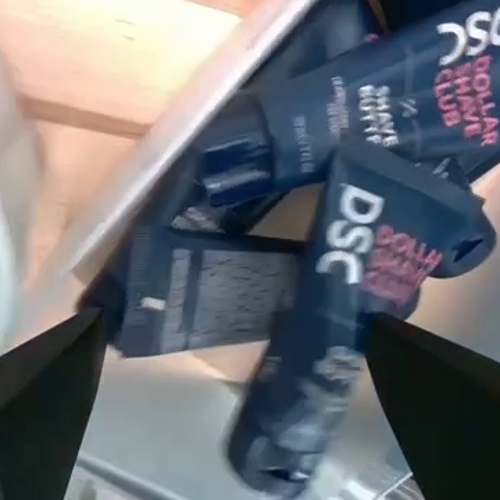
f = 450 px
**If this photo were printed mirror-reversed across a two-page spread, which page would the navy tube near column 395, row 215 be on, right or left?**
left

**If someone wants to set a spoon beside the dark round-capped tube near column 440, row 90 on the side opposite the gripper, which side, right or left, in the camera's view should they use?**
right

